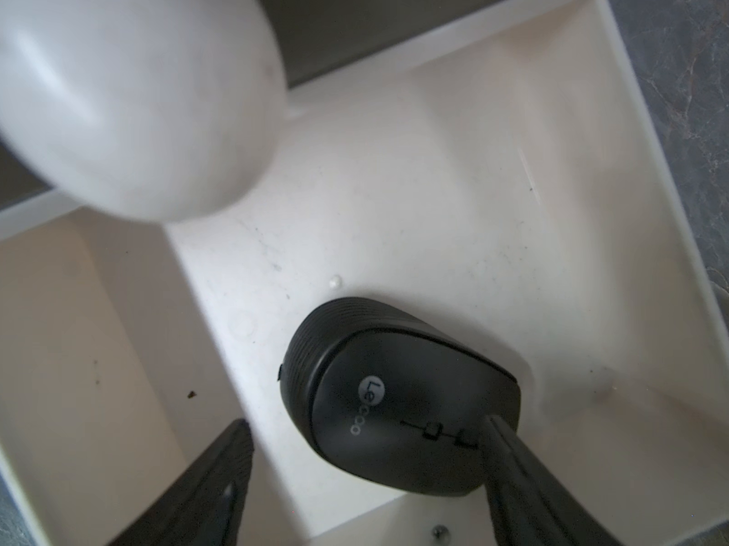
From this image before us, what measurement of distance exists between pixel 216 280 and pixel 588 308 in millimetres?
185

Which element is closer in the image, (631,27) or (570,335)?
(570,335)

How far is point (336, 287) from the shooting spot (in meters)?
0.148

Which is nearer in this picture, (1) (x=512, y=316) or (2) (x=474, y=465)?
(2) (x=474, y=465)

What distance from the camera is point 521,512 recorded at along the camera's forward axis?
74mm

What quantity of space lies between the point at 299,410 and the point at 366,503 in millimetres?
74

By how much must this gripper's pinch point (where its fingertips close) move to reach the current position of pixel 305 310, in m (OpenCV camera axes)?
(-0.027, -0.032, 0.052)

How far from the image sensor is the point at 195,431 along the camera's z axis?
0.150 m

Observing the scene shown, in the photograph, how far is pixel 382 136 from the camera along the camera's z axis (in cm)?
14.6

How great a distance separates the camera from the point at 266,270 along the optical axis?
5.74 inches

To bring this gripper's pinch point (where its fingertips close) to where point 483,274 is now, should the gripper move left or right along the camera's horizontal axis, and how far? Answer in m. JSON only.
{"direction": "right", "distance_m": 0.061}

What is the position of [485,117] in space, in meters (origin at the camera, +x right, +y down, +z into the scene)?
(0.058, -0.071, 0.148)

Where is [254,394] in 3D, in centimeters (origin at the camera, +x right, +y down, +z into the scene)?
(-5.4, 5.5, 15.1)

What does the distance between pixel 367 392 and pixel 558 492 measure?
0.065 m

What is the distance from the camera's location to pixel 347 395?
118mm

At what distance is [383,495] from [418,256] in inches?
4.48

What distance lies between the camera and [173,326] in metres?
0.146

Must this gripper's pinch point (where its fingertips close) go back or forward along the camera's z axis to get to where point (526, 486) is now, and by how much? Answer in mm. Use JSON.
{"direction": "back", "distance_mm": 25}

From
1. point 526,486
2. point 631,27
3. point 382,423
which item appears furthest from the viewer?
point 631,27

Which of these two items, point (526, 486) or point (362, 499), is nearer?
point (526, 486)

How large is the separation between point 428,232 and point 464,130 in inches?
1.92

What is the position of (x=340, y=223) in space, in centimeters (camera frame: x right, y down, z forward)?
(-1.2, -2.2, 14.7)

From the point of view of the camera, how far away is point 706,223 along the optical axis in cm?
21.6

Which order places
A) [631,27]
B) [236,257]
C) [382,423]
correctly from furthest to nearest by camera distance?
[631,27] → [236,257] → [382,423]

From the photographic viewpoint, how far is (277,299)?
147 millimetres

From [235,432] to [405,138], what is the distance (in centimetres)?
13.2

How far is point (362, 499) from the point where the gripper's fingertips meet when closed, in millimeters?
85
